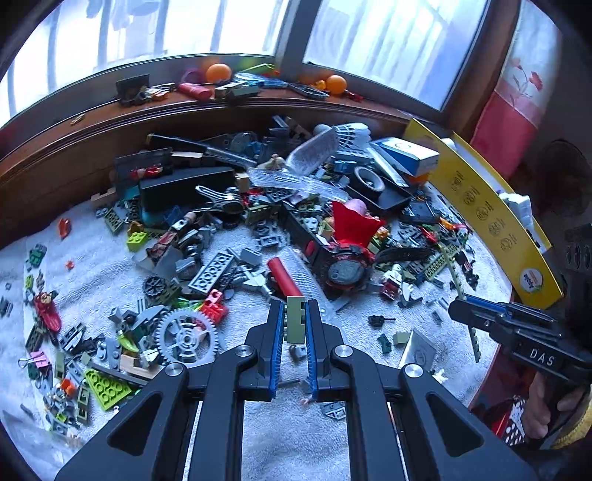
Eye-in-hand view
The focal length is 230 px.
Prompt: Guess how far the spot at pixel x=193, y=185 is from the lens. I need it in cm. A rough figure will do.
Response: Approx. 18 cm.

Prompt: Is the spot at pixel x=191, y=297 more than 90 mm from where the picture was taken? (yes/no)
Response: Yes.

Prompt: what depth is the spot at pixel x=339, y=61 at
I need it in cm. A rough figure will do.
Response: Approx. 35 cm.

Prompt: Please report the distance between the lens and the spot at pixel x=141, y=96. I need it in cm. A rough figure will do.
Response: Approx. 18 cm.

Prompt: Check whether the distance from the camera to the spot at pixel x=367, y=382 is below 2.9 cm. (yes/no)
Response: No.

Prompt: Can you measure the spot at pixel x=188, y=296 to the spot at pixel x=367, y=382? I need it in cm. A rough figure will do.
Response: Approx. 14 cm.

